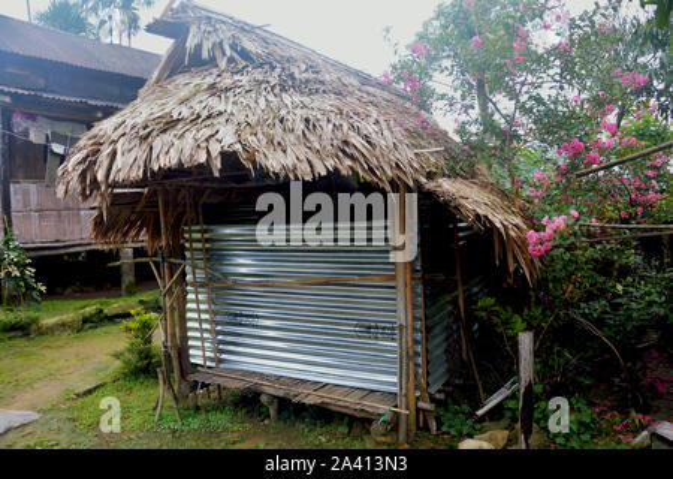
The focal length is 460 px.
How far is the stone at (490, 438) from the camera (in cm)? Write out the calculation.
Edge pixels: (474, 438), (509, 438)
Real size ≈ 31.7 cm
Size in the image = 509 - 474 = 35 px
Depth = focal length · real size / size in the image = 460 · 31.7 / 35 = 416.6 cm
